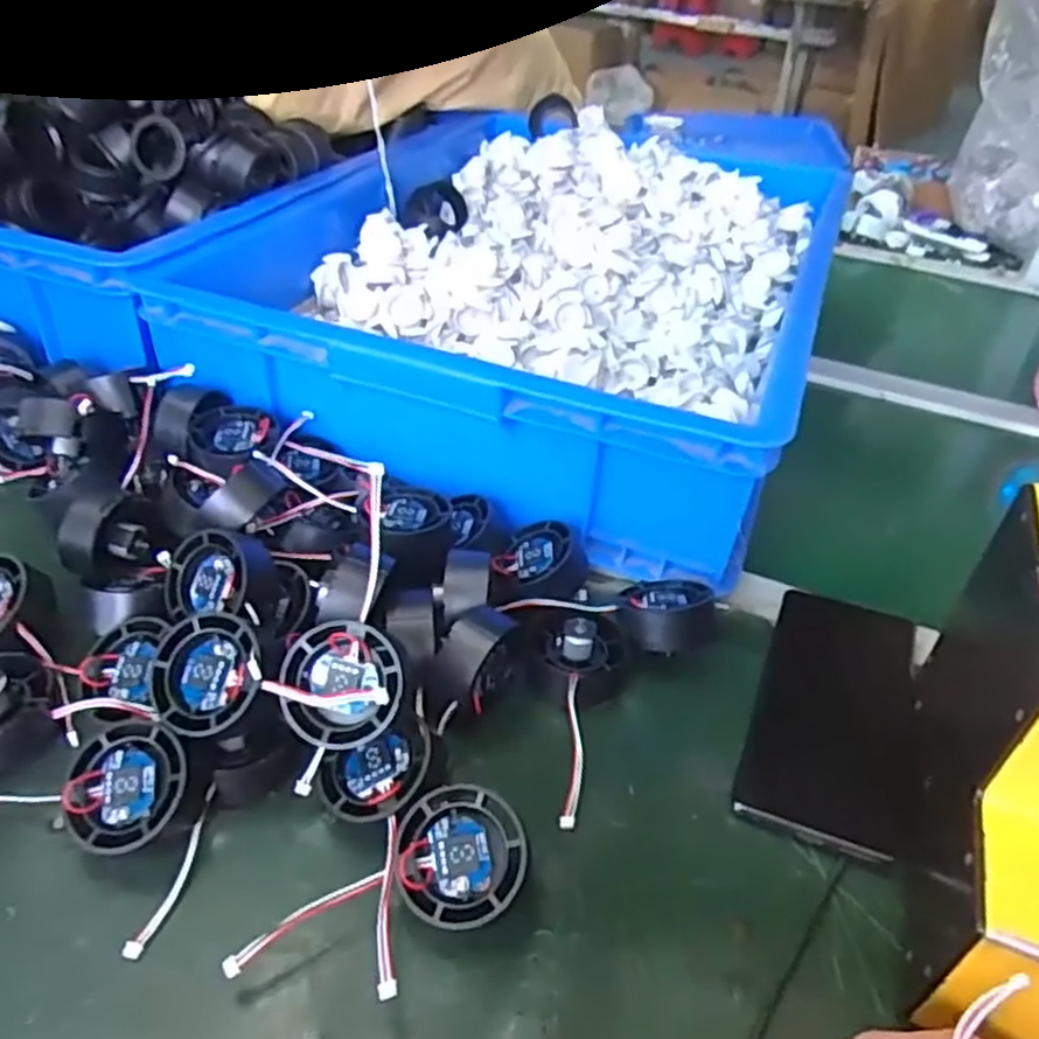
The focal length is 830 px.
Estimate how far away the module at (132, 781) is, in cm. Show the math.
Opposite edges: (125, 724), (125, 854)
Real span ≈ 5.5 cm
Span in the image = 854 − 724 = 130 px
Distance = focal length × real span / span in the image = 830 × 5.5 / 130 = 35.1 cm
